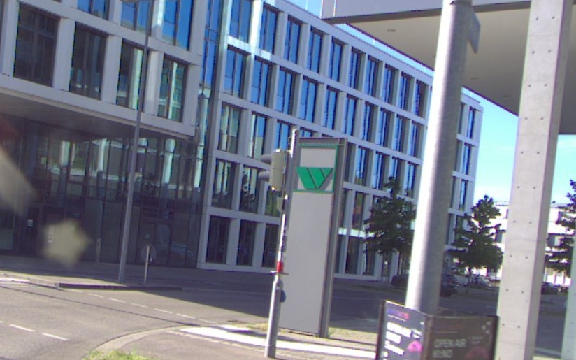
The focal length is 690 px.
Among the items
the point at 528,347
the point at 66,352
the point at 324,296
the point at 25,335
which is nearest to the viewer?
the point at 66,352

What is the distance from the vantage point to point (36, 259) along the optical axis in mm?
32225

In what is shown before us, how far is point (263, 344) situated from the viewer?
41.0 feet

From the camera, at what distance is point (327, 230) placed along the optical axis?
15.0m

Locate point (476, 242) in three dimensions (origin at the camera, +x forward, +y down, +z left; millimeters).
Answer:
(57349, 4865, -14188)

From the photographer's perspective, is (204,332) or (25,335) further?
(204,332)

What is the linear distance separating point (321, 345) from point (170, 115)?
22274 millimetres

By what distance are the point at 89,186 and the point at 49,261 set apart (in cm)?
496

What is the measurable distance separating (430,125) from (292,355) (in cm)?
774

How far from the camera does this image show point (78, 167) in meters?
34.9

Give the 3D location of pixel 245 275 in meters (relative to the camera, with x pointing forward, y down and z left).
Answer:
(42.95, 5.70, 2.63)

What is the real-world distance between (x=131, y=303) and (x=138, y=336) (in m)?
5.57

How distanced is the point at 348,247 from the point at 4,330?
46.6 meters

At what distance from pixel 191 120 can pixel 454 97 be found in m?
30.7

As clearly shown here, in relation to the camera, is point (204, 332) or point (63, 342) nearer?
point (63, 342)

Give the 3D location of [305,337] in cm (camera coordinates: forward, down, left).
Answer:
(1464, 318, -35)

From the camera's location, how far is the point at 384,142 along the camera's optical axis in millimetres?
60834

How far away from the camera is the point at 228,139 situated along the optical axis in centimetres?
4431

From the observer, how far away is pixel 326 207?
1503 cm

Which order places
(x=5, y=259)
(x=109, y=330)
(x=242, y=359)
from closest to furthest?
(x=242, y=359)
(x=109, y=330)
(x=5, y=259)

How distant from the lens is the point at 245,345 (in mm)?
12012

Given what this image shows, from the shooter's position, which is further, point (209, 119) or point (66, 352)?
point (209, 119)

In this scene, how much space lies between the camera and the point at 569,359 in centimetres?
1643
